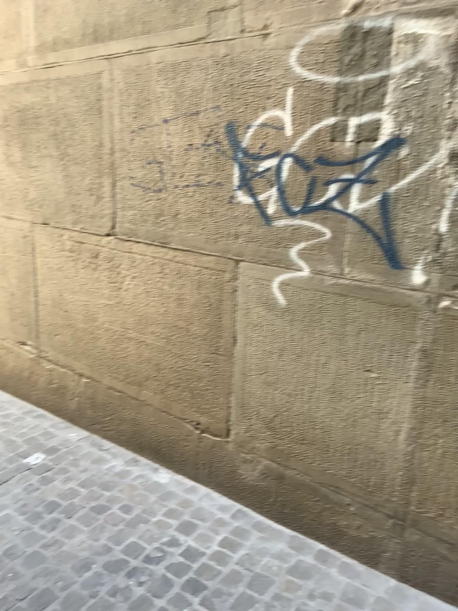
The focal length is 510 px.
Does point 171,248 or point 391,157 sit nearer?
point 391,157

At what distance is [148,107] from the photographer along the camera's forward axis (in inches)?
95.7

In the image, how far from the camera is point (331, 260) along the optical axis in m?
1.95

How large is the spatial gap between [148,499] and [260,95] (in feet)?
6.37

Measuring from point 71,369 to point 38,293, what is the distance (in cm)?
56

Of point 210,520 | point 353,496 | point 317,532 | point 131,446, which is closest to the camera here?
point 353,496

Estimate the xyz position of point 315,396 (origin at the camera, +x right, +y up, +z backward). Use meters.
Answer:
(0.35, -0.38, -2.10)

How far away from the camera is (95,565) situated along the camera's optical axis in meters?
2.11

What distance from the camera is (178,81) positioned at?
2281 millimetres

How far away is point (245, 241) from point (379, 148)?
26.9 inches

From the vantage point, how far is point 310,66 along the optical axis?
187cm

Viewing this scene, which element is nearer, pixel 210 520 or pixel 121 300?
pixel 210 520

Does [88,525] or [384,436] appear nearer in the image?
[384,436]

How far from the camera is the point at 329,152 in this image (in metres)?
1.88

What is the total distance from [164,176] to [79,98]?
0.77 m

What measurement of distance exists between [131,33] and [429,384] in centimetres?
206

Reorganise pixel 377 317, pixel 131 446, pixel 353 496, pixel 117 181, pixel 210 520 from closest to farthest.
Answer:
pixel 377 317, pixel 353 496, pixel 210 520, pixel 117 181, pixel 131 446

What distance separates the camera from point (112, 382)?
9.84ft

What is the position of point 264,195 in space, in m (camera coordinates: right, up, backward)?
(0.14, 0.44, -2.09)

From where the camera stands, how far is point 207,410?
2.53m

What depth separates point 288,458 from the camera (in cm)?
225

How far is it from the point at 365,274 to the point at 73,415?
2.26 metres

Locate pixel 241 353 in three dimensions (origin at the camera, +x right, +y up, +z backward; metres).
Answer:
(0.05, -0.23, -2.32)
